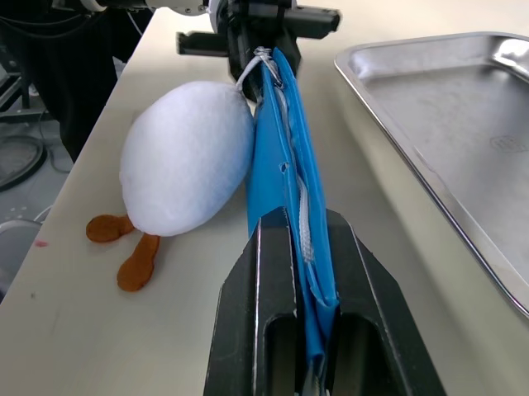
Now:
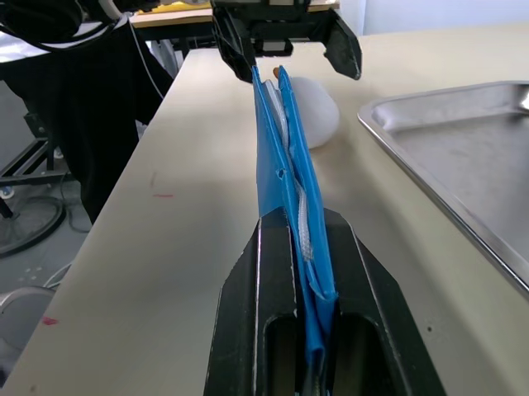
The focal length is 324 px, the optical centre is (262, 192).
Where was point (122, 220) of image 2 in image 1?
[103, 158]
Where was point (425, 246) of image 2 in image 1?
[379, 187]
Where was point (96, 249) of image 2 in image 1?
[79, 184]
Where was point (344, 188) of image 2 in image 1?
[314, 133]
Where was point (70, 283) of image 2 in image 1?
[57, 213]
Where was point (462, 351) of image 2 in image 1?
[394, 272]
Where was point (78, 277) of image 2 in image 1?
[63, 209]
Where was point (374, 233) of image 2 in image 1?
[336, 174]
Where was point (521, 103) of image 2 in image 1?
[494, 55]
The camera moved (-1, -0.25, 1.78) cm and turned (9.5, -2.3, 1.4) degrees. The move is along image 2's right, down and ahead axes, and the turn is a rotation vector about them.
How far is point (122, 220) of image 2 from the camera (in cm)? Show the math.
In image 1: (103, 158)
Lens distortion: small
Without the rotation = (103, 158) rotated by (-9.5, 2.3, -1.4) degrees = (119, 216)
Disparity in y = 216 − 220 = -4 px, too small to triangulate
Estimated depth ≈ 23.6 cm
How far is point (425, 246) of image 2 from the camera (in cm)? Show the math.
In image 1: (379, 187)
Lens distortion: small
Without the rotation = (379, 187) rotated by (-9.5, 2.3, -1.4) degrees = (396, 238)
Disparity in x = 396 − 425 = -29 px
Pixels from centre = 396 − 262 = 134 px
Depth = (focal length × move right − pixels from centre × move ahead) / disparity = (324 × (-1) − 134 × 1.78) / (-29) = (-324 − 238.52) / (-29) = -562.52 / (-29) = 19.4 cm
